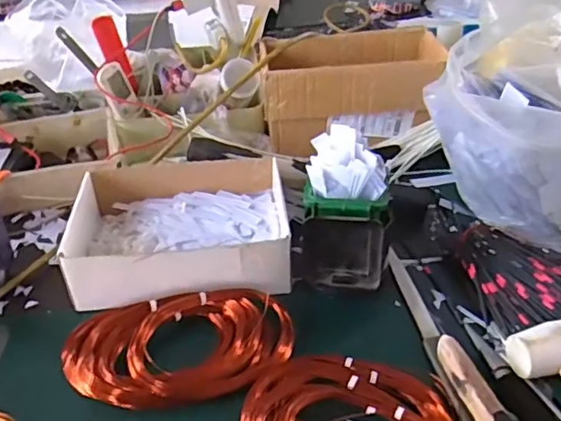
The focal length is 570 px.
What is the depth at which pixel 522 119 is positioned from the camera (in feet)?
2.01

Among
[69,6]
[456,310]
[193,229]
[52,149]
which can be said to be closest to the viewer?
[456,310]

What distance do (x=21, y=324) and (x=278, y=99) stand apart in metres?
0.44

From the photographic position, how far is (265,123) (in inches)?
34.32

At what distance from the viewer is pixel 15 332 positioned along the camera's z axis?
61.2 cm

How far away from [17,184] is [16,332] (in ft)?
0.73

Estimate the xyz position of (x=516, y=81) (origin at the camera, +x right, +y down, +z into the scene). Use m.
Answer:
(0.308, -0.168, 0.743)

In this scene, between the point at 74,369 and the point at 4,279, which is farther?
the point at 4,279

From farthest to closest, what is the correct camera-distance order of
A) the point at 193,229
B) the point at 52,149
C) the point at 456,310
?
1. the point at 52,149
2. the point at 193,229
3. the point at 456,310

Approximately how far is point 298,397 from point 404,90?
1.673 feet

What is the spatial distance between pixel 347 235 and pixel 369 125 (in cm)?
31.6

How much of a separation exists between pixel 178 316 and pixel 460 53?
0.44m

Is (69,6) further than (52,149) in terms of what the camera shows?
Yes

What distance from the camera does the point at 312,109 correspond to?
2.729 ft

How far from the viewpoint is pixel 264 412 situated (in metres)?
0.50

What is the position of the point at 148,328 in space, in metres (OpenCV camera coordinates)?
(-0.127, 0.114, 0.556)

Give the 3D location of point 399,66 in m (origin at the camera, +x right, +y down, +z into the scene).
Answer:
(0.171, -0.206, 0.820)

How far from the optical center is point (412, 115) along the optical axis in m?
0.86

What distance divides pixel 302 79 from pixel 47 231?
401mm

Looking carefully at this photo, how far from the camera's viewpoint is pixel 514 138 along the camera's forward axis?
60.4cm

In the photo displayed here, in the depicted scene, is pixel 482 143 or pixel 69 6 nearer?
pixel 482 143

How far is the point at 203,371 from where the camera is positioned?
0.54 m

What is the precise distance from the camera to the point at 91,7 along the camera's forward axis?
3.493ft
